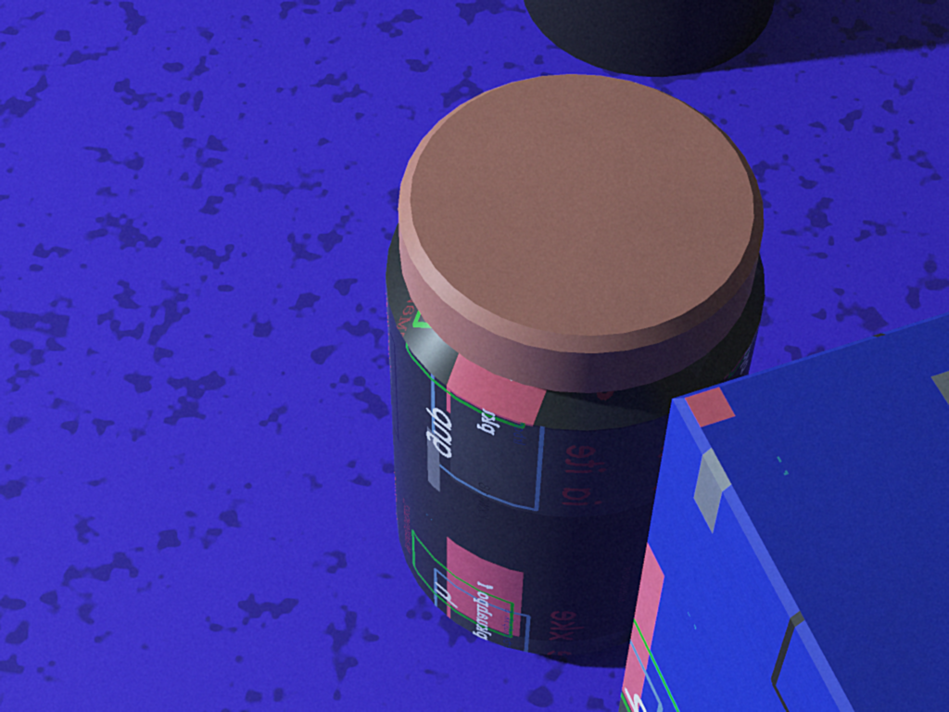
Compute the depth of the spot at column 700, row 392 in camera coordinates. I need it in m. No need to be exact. around 0.17 m
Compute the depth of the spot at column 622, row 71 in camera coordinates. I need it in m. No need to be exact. around 0.47 m
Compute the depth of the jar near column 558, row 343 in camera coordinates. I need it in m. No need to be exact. around 0.29 m
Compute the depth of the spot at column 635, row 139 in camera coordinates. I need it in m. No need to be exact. around 0.31 m
